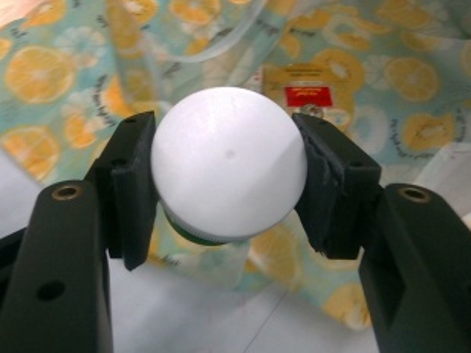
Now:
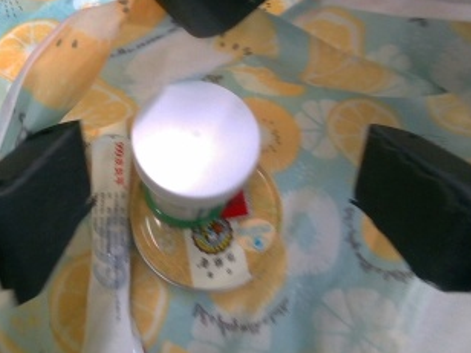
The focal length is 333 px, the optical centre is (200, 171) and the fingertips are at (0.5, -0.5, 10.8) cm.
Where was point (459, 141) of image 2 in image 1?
out of view
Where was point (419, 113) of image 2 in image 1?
[451, 69]
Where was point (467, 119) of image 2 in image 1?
out of view
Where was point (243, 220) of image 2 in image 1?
[330, 109]
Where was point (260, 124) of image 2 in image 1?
[338, 65]
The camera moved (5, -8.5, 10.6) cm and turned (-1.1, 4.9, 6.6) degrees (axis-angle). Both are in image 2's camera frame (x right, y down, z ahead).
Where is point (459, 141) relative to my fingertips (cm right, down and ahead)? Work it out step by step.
In image 1: out of view, so can't triangulate
Estimated depth ~ 18.9 cm
Right of the camera ~ 14.9 cm
Down from the camera ~ -1.7 cm
Offset = (right, down, depth) - fingertips = (14.9, -1.7, 18.9) - (0.5, -0.5, 10.8) = (14.4, -1.2, 8.1) cm
If I closed now, would that point be between the fingertips? no
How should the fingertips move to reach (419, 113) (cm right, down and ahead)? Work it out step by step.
In image 1: (451, 69)
Lens distortion: small
With the camera's turn undone = (451, 69) rotated by (1.1, -4.9, -6.6) degrees = (398, 43)
Shift in y = 43 - 113 = -70 px
Pixels from centre = 43 - 171 = -128 px
Depth = (focal length * move down - pixels from centre * move ahead) / shift = (333 * (-8.5) - (-128) * 10.6) / (-70) = (-2830.5 - (-1356.8)) / (-70) = -1473.7 / (-70) = 21.1 cm
Right of the camera ~ 14.1 cm
Down from the camera ~ -3.7 cm
Offset = (right, down, depth) - fingertips = (14.1, -3.7, 21.1) - (0.5, -0.5, 10.8) = (13.6, -3.2, 10.3) cm
If I closed now, would that point be between the fingertips? no
